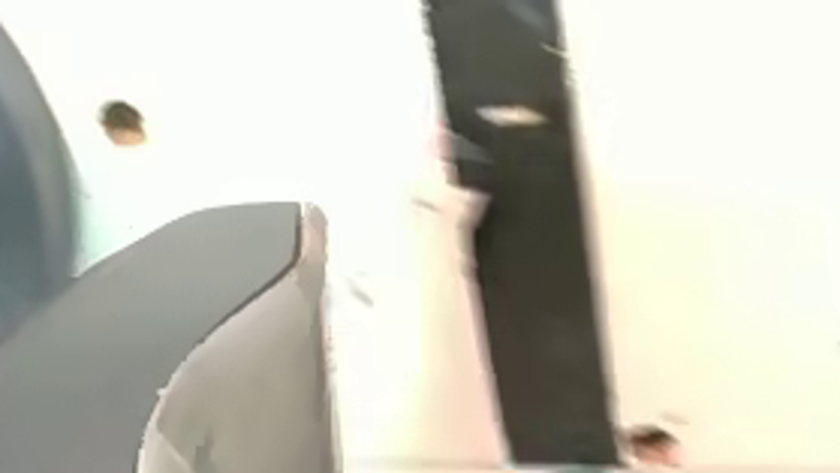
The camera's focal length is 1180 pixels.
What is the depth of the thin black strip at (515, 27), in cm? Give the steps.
Real size ~ 1.8 cm
Endpoints: (435, 41), (559, 20)
Size in pixels = sqrt((559 - 435)**2 + (41 - 20)**2) = 126 px
Depth = focal length * real size / size in pixels = 1180 * 1.8 / 126 = 16.9 cm
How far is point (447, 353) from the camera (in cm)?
20.3
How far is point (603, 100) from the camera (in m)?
0.169
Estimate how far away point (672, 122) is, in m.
0.168
